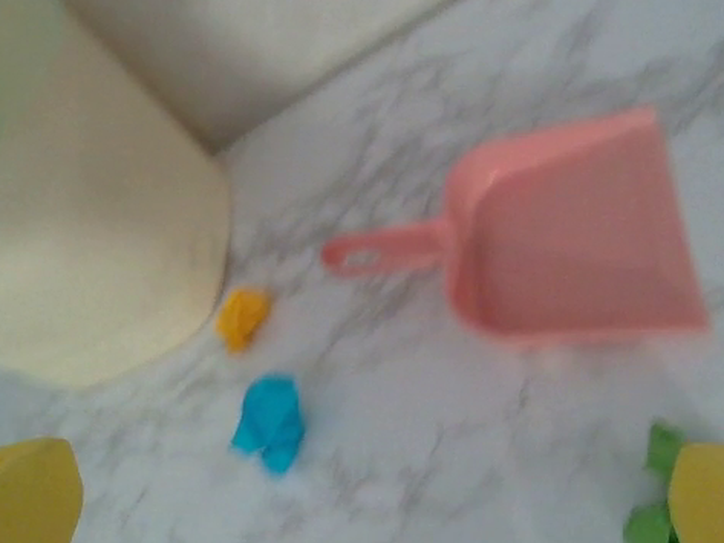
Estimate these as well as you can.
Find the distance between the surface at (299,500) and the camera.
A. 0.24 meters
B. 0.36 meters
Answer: B
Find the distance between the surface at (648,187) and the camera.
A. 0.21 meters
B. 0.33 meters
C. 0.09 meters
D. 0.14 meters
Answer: B
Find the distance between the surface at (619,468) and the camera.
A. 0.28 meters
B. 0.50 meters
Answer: A
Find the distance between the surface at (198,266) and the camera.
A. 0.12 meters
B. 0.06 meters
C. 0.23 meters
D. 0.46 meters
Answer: D
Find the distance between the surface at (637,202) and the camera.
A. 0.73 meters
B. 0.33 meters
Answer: B
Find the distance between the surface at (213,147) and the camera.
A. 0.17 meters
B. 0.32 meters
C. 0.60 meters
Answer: C
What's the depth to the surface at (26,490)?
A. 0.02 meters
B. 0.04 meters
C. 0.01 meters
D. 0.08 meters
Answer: D
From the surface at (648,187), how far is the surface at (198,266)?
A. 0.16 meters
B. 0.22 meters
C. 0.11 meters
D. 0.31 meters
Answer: D
